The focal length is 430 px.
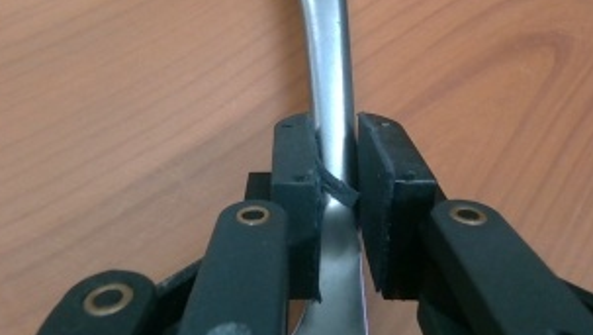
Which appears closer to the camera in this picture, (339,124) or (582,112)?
(339,124)

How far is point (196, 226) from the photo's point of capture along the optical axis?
11.2 cm

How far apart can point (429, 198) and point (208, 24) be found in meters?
0.09

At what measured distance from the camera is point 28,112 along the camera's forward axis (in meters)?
0.11

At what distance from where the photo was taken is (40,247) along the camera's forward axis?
10.1 cm

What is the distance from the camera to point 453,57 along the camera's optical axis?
6.04 inches

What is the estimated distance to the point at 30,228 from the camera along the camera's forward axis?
0.334 ft

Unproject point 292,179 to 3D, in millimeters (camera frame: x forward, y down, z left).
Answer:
(77, 2, 1)

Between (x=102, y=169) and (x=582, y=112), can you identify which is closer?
(x=102, y=169)

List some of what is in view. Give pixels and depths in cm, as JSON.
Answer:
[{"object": "tray", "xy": [73, 57], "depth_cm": 11.7}]

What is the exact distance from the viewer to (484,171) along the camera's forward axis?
141 mm

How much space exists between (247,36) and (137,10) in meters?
0.03

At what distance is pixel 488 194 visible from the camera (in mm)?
139

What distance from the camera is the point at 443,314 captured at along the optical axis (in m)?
0.07

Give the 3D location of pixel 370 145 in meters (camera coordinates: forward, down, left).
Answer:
(0.090, -0.005, -0.016)

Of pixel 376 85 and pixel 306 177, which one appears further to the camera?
pixel 376 85

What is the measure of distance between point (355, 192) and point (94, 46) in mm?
85
